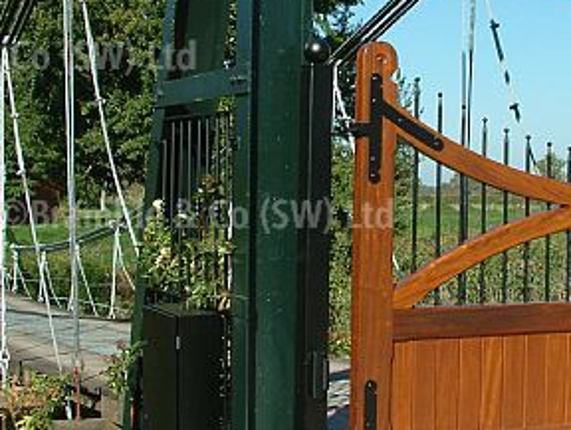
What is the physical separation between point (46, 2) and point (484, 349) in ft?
76.4

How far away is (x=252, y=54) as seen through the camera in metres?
4.56

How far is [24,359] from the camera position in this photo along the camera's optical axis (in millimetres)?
10812

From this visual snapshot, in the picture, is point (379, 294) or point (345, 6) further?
point (345, 6)

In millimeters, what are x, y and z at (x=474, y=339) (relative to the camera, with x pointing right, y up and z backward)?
(720, -475, -4767)

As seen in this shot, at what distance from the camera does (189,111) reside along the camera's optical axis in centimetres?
552

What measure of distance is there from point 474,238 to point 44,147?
2336 centimetres

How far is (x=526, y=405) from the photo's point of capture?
4876mm

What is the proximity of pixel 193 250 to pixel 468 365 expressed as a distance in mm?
1311

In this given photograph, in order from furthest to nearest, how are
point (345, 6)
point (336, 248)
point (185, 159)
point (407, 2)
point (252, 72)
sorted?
1. point (345, 6)
2. point (336, 248)
3. point (407, 2)
4. point (185, 159)
5. point (252, 72)

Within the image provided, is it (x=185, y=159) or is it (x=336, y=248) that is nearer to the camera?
(x=185, y=159)

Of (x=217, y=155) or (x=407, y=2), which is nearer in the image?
(x=217, y=155)

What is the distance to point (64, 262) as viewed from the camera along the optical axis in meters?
23.9

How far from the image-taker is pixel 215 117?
5230 mm

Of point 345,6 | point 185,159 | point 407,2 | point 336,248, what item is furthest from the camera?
point 345,6

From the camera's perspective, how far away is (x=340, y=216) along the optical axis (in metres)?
12.2

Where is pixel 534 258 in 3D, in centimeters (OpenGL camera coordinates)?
(220, -39, -1100)

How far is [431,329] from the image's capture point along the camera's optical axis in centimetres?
468

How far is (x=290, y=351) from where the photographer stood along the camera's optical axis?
181 inches

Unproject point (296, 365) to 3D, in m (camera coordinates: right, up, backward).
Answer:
(0.04, -0.54, -4.55)

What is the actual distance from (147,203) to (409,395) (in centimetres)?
176

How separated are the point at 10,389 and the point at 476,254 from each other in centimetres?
488

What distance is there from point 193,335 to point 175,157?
41.7 inches
